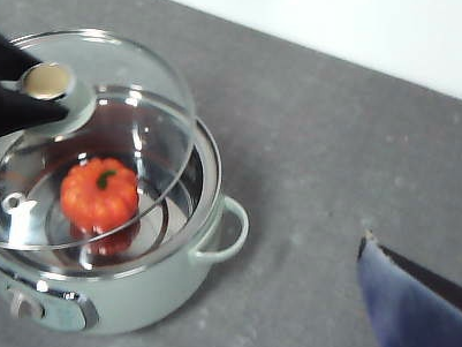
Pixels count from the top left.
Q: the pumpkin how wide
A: 7.9 centimeters
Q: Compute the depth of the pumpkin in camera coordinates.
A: 51.7 centimeters
